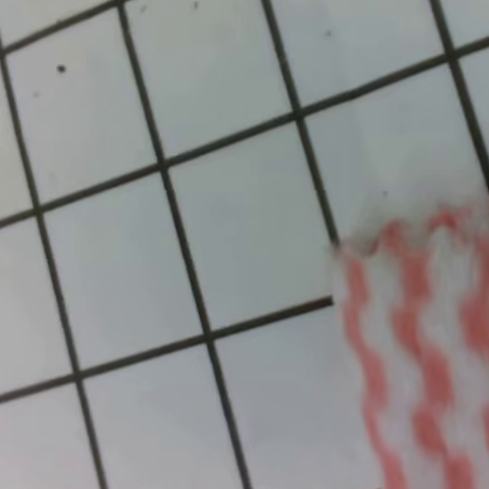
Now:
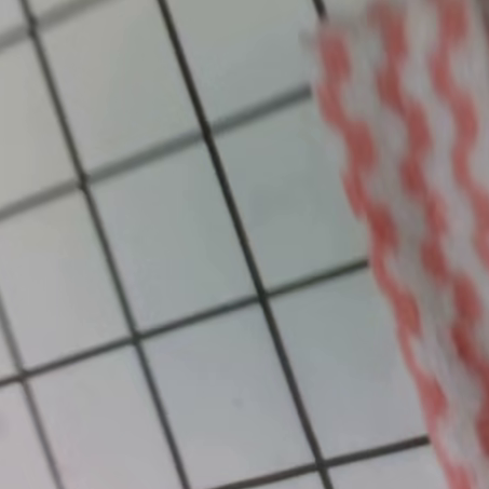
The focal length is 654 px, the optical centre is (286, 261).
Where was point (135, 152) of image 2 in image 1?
[145, 349]
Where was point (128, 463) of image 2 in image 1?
out of view
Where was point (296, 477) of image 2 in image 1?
out of view
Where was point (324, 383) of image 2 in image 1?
out of view
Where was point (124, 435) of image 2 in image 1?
out of view
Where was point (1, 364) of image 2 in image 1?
out of view
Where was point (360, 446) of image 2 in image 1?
out of view
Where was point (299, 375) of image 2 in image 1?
out of view
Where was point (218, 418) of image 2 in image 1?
out of view
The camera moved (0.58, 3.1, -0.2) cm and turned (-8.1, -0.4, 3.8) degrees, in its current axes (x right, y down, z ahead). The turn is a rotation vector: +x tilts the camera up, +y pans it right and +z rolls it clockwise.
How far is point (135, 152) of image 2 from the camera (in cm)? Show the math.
In image 1: (145, 349)
Lens distortion: small
With the camera's turn undone = (145, 349) rotated by (8.1, 0.4, -3.8) degrees = (154, 265)
Parallax in y = 265 - 152 = 113 px
Pixels from centre = 265 - 261 = 4 px
Depth = (focal length * move down - pixels from centre * move ahead) / parallax = (654 * 3.1 - 4 * (-0.2)) / 113 = (2027.4 - (-0.8)) / 113 = 2028.2 / 113 = 17.9 cm
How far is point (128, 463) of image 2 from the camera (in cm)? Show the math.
In image 1: out of view, so can't triangulate
Depth by eye ≈ 19.0 cm
